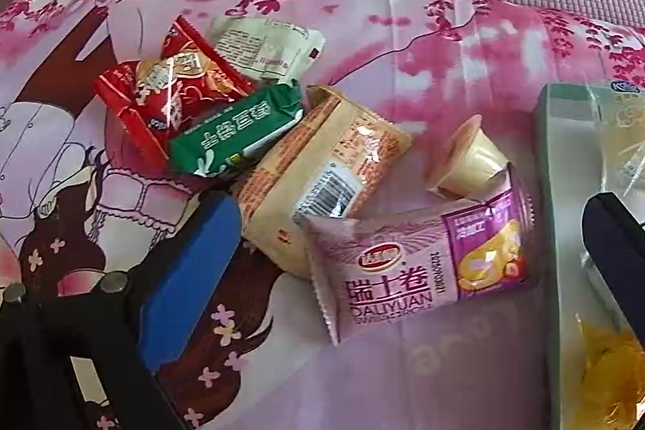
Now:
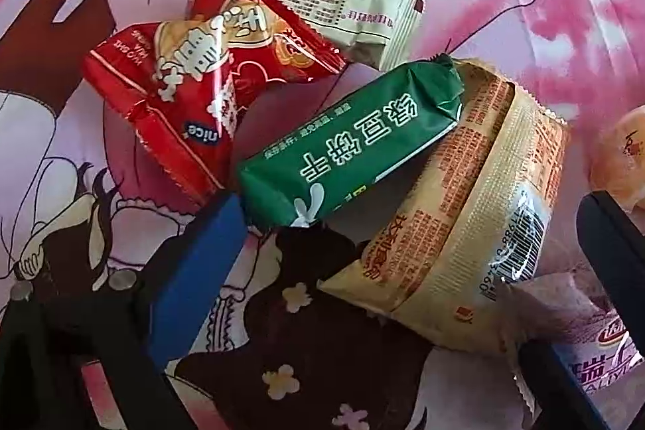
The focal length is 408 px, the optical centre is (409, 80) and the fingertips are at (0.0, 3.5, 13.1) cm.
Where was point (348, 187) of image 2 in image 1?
[227, 153]
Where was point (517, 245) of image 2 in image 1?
[325, 198]
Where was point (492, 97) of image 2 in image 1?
[324, 107]
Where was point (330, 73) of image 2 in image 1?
[244, 97]
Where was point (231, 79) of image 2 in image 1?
[178, 95]
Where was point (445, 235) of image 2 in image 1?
[273, 183]
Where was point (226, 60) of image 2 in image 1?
[174, 83]
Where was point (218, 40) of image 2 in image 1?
[170, 71]
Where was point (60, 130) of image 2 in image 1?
[77, 126]
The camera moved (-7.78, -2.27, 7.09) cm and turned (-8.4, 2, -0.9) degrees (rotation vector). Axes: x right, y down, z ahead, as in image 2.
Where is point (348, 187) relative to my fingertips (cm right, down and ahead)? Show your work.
Same point in image 1: (227, 153)
Lens distortion: too large to triangulate
Estimated depth ≈ 11.3 cm
Right of the camera = (x - centre x) * depth / focal length = (348 - 409) * 11.3 / 408 = -1.7 cm
Down from the camera = (y - centre y) * depth / focal length = (187 - 80) * 11.3 / 408 = 3.0 cm
Offset = (right, down, depth) - fingertips = (-1.7, 3.0, 11.3) - (0.0, 3.5, 13.1) = (-1.7, -0.5, -1.8) cm
Would closing now pinch that exact spot? yes
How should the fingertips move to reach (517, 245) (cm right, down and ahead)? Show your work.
Same point in image 1: (325, 198)
Lens distortion: large, but it mostly cancels out here
Without the rotation = (325, 198) rotated by (8.4, -2, 0.9) degrees = (311, 135)
Disparity in x = 311 - 517 = -206 px
Pixels from centre = 311 - 409 = -98 px
Depth = (focal length * move right - pixels from centre * move ahead) / disparity = (408 * (-7.78) - (-98) * 7.09) / (-206) = (-3174.24 - (-694.82)) / (-206) = -2479.42 / (-206) = 12.0 cm
Right of the camera ≈ 3.5 cm
Down from the camera ≈ 5.3 cm
Offset = (right, down, depth) - fingertips = (3.5, 5.3, 12.0) - (0.0, 3.5, 13.1) = (3.5, 1.8, -1.1) cm
Would closing now pinch that exact spot? maybe
